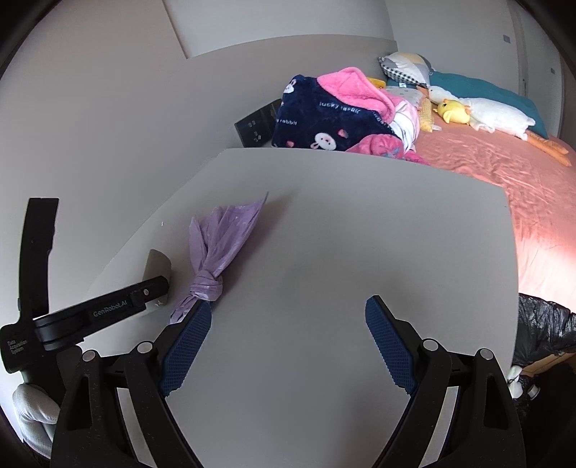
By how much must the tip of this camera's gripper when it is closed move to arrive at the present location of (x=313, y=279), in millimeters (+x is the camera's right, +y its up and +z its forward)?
(18, 7, 43)

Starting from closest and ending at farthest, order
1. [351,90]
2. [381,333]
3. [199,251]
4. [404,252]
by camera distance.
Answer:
[381,333], [404,252], [199,251], [351,90]

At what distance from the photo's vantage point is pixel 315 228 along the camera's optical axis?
0.21m

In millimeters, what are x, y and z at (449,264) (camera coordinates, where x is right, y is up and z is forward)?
(128, -18, 143)

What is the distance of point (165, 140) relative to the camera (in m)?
0.31

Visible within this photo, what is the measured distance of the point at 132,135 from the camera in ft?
0.83

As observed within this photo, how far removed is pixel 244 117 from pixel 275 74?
0.17m

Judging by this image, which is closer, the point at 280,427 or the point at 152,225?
the point at 280,427

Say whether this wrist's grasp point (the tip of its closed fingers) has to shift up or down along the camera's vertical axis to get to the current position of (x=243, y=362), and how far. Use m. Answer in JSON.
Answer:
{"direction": "down", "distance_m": 0.050}

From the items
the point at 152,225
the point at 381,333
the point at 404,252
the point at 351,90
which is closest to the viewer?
the point at 381,333

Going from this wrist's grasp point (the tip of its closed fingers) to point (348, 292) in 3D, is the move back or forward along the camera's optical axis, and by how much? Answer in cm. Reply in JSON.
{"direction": "forward", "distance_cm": 2.7}

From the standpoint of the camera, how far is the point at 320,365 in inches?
5.00

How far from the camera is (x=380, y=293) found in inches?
5.82

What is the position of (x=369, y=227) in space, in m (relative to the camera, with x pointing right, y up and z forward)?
(0.073, 0.013, 0.190)

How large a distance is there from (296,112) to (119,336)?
49.6 cm

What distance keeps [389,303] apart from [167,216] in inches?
12.65

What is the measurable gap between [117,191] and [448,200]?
0.45m

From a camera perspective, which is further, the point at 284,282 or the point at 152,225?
the point at 152,225

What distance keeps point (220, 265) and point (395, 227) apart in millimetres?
159

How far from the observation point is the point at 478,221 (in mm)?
155

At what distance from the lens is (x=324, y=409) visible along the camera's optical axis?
0.350 feet

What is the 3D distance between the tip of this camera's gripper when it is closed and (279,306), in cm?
3.8

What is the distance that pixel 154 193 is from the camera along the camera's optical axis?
1.066 ft

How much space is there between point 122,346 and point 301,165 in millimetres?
319

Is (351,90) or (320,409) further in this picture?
(351,90)

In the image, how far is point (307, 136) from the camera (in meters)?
0.41

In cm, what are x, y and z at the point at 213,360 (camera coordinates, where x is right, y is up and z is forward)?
(-5.8, -9.1, 14.6)
